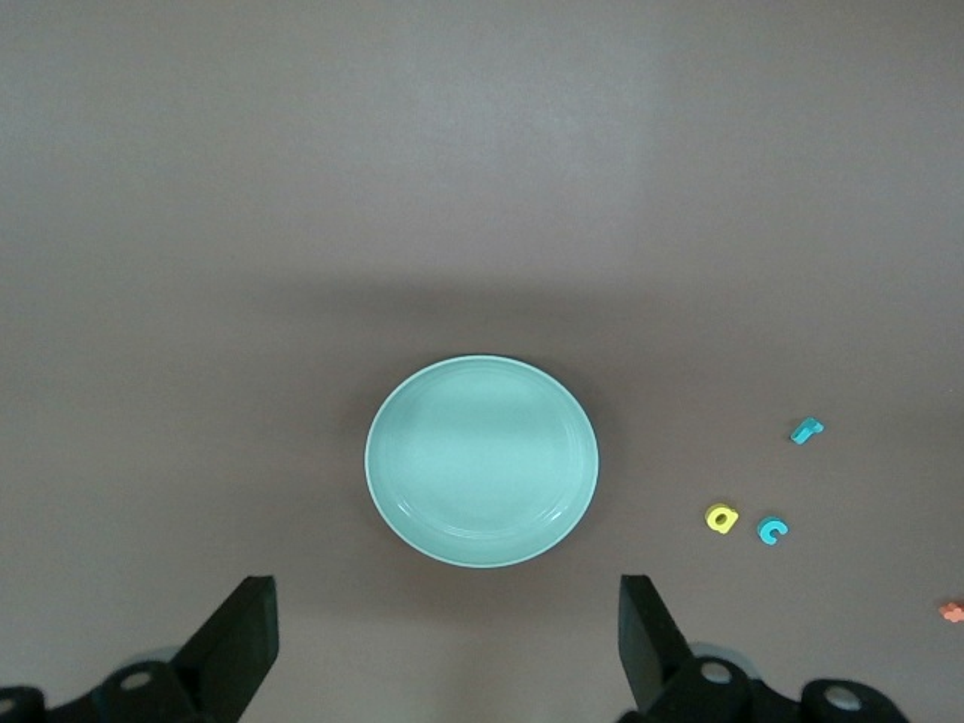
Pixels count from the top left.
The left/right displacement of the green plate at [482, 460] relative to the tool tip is 0.6 centimeters right.
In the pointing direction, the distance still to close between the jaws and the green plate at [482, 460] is 35.2 centimeters.
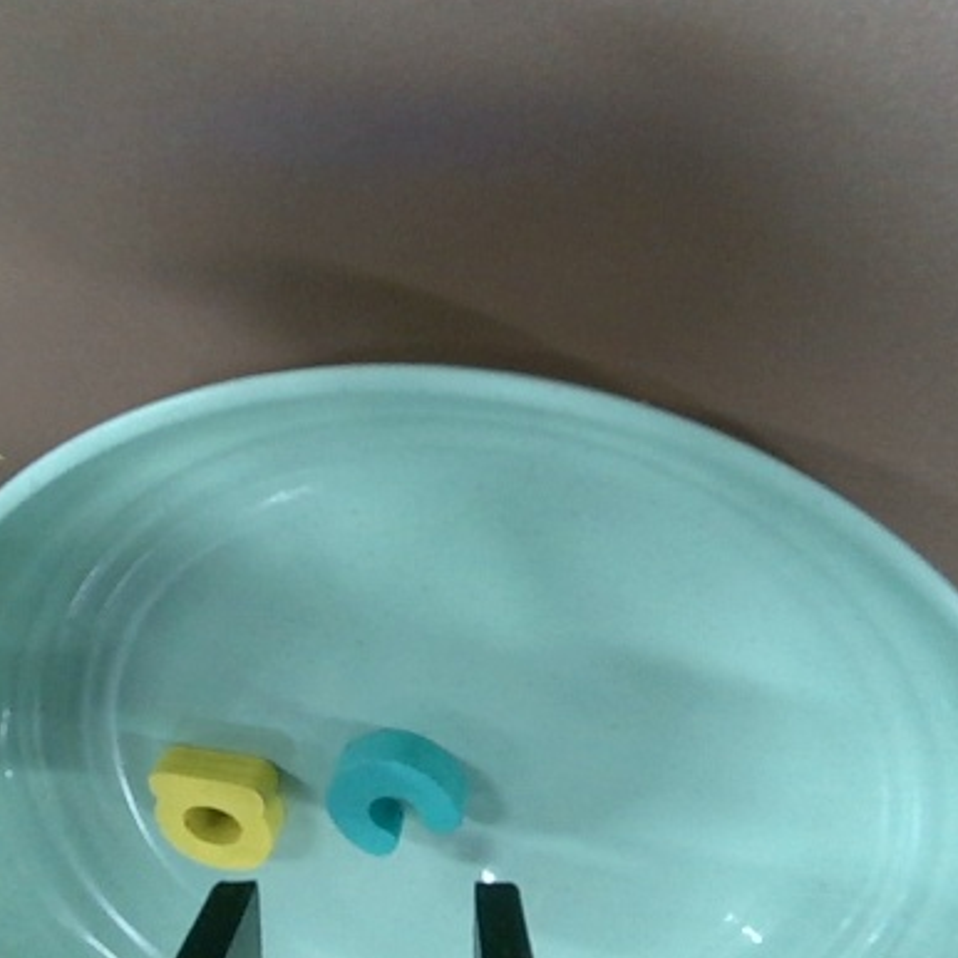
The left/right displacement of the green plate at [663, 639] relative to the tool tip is 4.9 centimeters right.
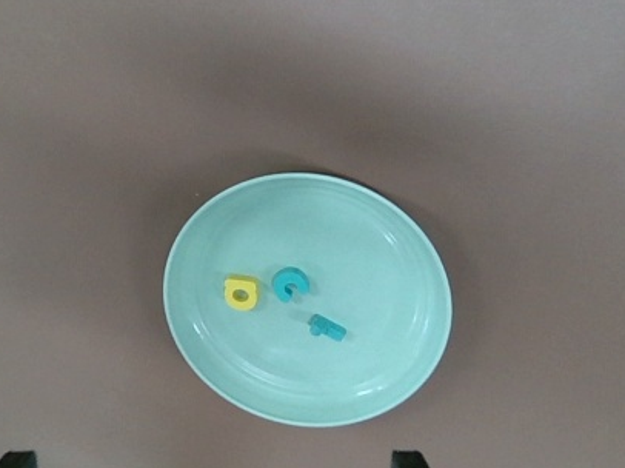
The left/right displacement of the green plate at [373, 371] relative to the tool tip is 9.7 centimeters right.
